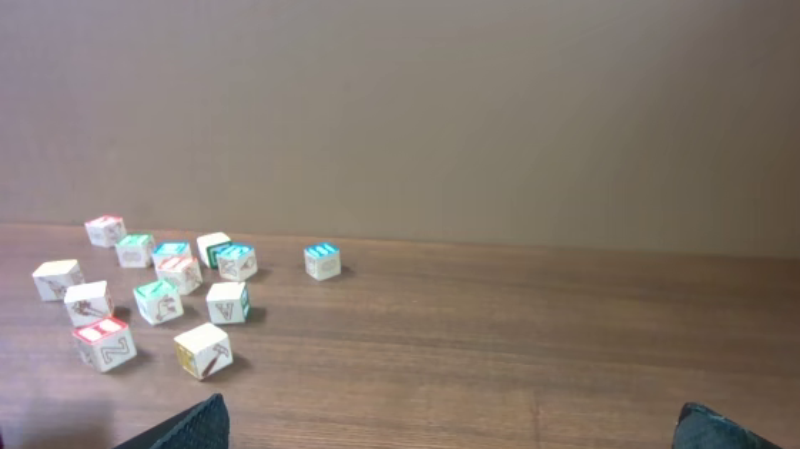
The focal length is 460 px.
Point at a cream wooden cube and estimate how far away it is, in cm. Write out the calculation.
Position in the image: (226, 298)
Endpoints: (228, 282), (228, 322)
Size in the image = 322 - 282 = 40 px
Real size ≈ 3.8 cm
Distance = focal length * real size / size in the image = 460 * 3.8 / 40 = 43.7 cm
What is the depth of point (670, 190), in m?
0.608
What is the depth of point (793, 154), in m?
0.584
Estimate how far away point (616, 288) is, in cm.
54.4
